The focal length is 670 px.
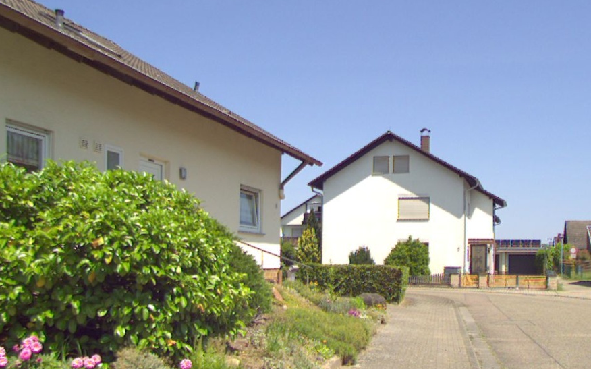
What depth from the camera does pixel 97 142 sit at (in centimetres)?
1114

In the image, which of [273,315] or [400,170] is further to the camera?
[400,170]

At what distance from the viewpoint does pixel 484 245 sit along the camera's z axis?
151 feet

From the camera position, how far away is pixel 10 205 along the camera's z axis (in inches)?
245

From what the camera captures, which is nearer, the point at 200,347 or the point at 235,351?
the point at 200,347

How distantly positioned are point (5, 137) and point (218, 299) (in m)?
4.81

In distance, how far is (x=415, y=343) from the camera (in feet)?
38.8

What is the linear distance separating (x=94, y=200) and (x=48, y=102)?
500cm

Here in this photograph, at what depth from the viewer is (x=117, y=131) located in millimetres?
11698

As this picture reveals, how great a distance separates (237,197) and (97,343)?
10408 mm

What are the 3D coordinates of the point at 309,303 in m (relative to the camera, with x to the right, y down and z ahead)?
(0.26, 2.17, 12.59)

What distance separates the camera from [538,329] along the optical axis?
48.4 ft

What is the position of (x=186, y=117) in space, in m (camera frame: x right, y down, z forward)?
(-2.25, -1.31, 13.99)

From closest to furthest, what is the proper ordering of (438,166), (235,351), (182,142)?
(235,351) < (182,142) < (438,166)

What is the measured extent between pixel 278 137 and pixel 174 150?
508cm

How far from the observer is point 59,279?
569cm

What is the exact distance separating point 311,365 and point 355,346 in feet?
8.65

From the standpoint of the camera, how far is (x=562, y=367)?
9.52 meters

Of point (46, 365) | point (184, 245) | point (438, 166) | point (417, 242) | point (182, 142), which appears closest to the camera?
point (46, 365)

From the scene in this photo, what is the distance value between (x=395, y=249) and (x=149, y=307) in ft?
118

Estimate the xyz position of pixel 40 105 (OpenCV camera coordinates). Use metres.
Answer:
(-3.73, -1.10, 9.94)

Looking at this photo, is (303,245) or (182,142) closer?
(182,142)

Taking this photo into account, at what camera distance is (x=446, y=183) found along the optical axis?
42.1 m
